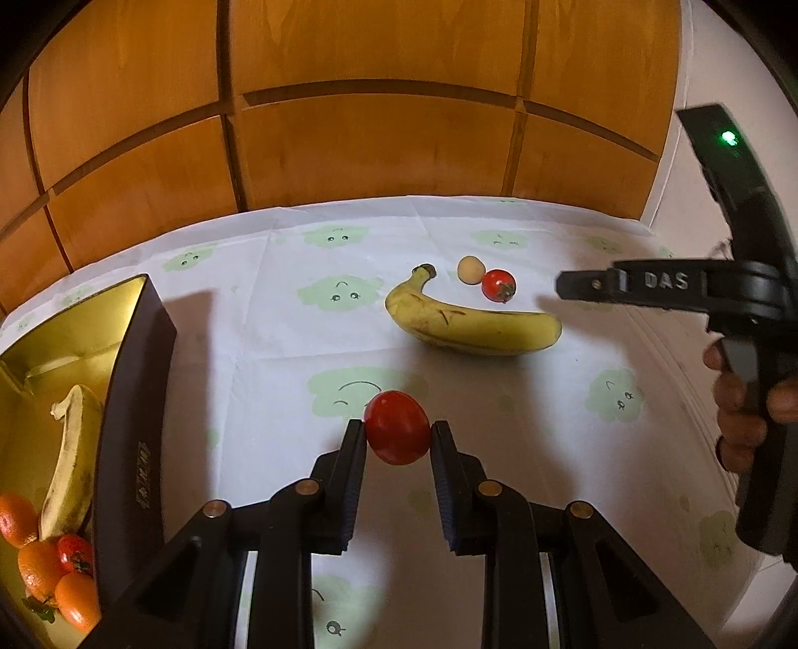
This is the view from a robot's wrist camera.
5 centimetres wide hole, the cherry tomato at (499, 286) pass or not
yes
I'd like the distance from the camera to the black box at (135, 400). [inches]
4.6 inches
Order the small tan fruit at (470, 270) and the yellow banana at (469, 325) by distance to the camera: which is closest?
the yellow banana
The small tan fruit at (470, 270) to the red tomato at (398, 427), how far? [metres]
0.171 metres
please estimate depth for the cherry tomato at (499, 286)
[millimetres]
227 millimetres
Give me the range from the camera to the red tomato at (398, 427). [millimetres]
115 millimetres
